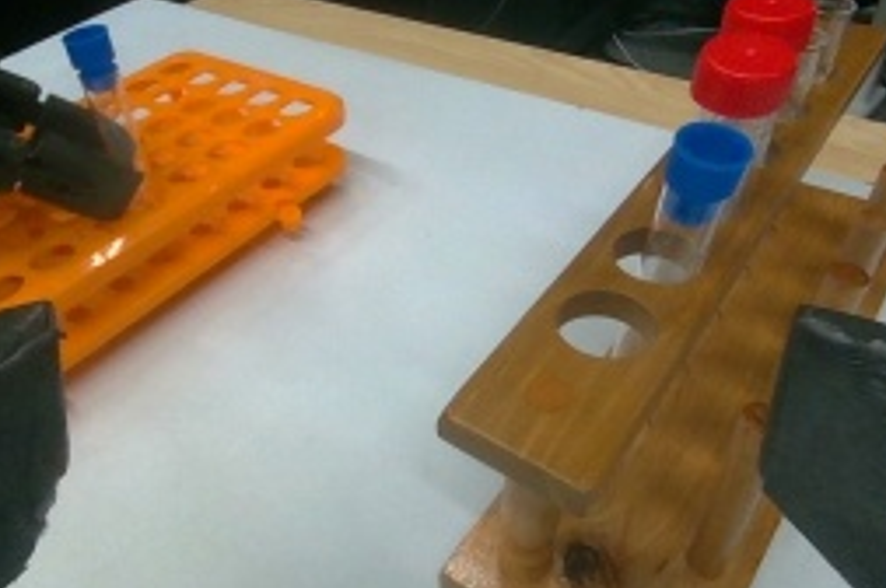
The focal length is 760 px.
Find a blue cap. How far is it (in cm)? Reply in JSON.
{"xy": [709, 159], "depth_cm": 16.2}
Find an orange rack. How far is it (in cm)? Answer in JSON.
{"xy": [236, 124], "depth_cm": 35.2}
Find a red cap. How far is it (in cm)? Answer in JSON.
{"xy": [747, 61], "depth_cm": 17.1}
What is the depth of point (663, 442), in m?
0.234
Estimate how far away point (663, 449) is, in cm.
23.1
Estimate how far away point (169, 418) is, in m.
0.283
